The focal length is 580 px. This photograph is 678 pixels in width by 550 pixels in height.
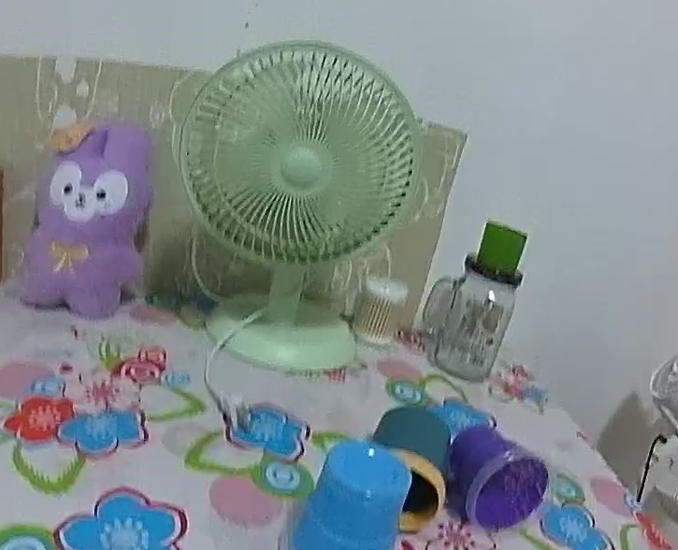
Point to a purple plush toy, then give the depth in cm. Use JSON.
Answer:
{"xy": [86, 220], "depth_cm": 57.8}

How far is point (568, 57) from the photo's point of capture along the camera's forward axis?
0.73 metres

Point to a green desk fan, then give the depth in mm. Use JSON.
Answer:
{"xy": [296, 192], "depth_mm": 499}

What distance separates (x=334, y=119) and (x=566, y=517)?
15.96 inches

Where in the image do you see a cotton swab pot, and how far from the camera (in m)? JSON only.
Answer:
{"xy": [385, 309], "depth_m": 0.712}

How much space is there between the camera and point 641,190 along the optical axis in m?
0.82

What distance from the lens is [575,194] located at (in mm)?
799

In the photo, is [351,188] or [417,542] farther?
[351,188]

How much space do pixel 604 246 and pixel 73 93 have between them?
77.3cm

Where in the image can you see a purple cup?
(497, 477)

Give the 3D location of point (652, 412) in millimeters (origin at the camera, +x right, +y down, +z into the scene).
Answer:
(611, 226, 968)

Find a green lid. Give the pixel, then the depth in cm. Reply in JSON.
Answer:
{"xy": [501, 249], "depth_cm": 65.8}

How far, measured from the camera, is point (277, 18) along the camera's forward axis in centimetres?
64.8

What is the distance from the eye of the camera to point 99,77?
0.62m

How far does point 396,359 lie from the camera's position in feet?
2.26

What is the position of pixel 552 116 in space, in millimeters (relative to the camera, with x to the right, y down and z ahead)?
(301, -234, 755)

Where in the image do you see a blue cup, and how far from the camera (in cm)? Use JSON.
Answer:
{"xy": [348, 514], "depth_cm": 30.3}

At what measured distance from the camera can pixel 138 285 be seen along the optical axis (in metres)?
0.71

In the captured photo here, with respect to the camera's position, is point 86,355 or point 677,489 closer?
point 86,355

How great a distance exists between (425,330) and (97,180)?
0.46 meters

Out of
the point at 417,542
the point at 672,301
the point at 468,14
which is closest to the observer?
the point at 417,542

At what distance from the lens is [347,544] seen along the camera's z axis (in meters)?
0.30

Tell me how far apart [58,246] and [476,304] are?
0.48 m
